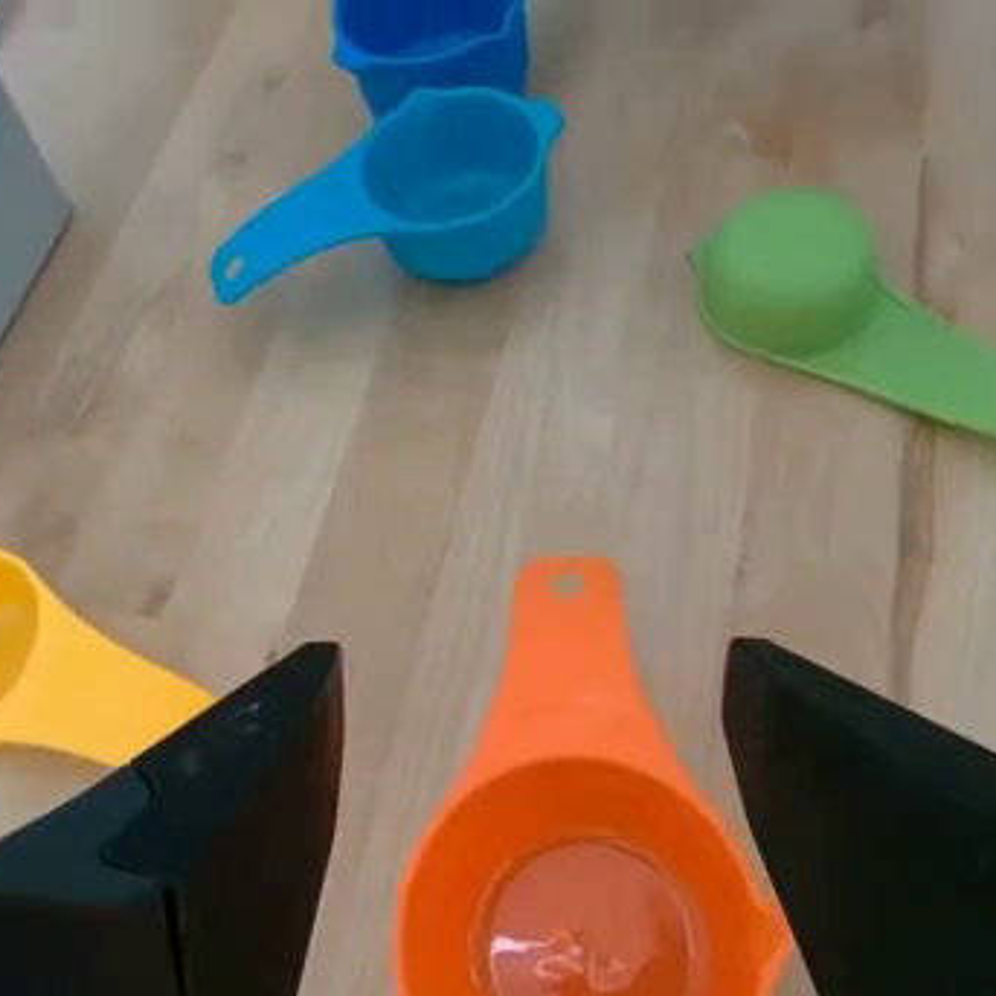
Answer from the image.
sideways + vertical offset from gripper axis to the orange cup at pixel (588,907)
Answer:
2.6 centimetres to the right, 12.6 centimetres down
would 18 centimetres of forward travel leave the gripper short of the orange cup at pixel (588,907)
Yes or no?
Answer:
No
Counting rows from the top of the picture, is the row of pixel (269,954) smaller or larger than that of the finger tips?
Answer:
Larger
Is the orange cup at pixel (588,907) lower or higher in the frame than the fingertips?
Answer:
Lower
